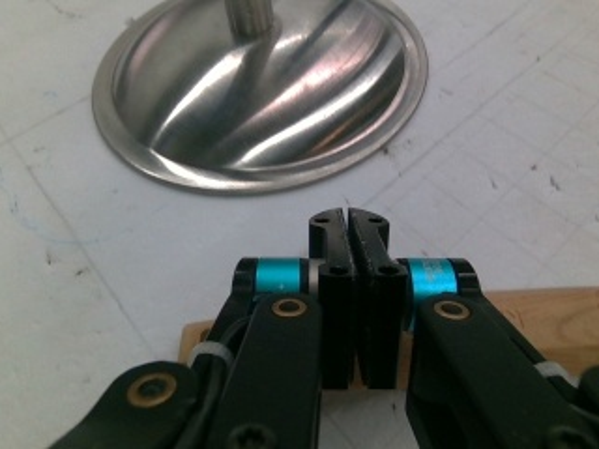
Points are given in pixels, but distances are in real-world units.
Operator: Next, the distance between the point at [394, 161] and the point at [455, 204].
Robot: 2.8 cm
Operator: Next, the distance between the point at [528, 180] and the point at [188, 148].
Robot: 12.6 cm
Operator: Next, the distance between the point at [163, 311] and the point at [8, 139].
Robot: 11.3 cm
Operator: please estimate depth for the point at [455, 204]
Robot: 14.0 cm
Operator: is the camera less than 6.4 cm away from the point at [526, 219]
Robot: No
